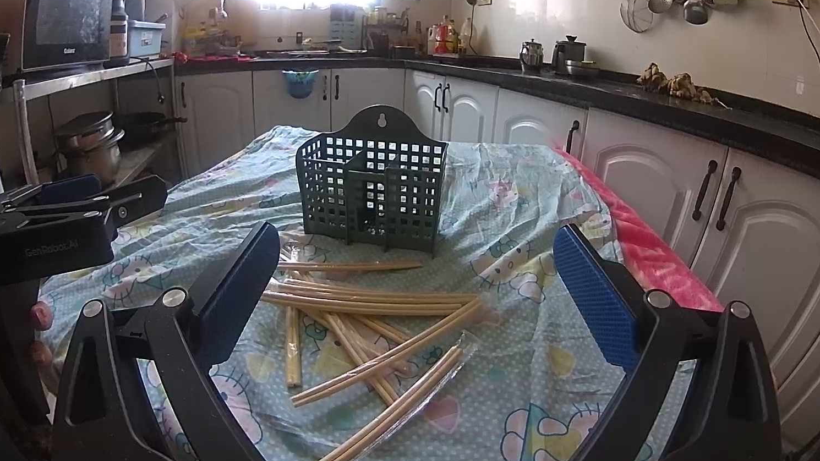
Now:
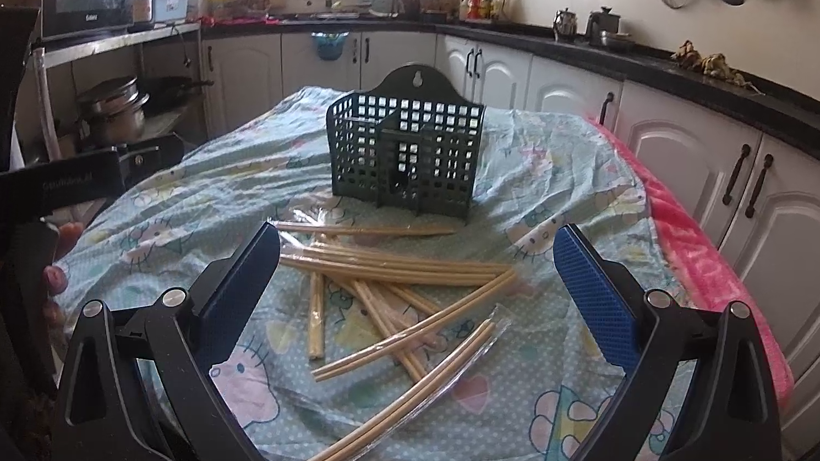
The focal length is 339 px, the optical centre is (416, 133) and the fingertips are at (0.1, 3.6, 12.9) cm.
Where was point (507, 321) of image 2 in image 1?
[473, 347]
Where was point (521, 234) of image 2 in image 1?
[487, 265]
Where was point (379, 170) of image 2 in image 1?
[347, 209]
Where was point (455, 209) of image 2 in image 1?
[422, 244]
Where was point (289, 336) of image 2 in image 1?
[268, 366]
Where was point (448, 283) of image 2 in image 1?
[417, 313]
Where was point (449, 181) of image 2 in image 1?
[415, 218]
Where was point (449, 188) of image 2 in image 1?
[415, 225]
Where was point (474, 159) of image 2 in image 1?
[438, 196]
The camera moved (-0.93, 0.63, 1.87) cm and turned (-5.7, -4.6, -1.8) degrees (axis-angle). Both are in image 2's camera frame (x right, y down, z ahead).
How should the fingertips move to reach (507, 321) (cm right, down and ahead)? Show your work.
Same point in image 1: (473, 347)
Lens distortion: too large to triangulate
Depth ~ 23.8 cm
Right of the camera ~ 7.3 cm
Down from the camera ~ 15.3 cm
From the fingertips = (right, down, depth) - fingertips = (7.3, 15.3, 23.8) - (0.1, 3.6, 12.9) = (7.2, 11.7, 10.9) cm
Would the fingertips close on that exact spot? no
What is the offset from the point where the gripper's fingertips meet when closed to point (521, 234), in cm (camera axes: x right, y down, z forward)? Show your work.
Same point in image 1: (487, 265)
Lens distortion: too large to triangulate
Depth ~ 35.0 cm
Right of the camera ~ 11.6 cm
Down from the camera ~ 11.2 cm
From the fingertips = (right, down, depth) - fingertips = (11.6, 11.2, 35.0) - (0.1, 3.6, 12.9) = (11.5, 7.6, 22.1) cm
Would the fingertips close on that exact spot? no
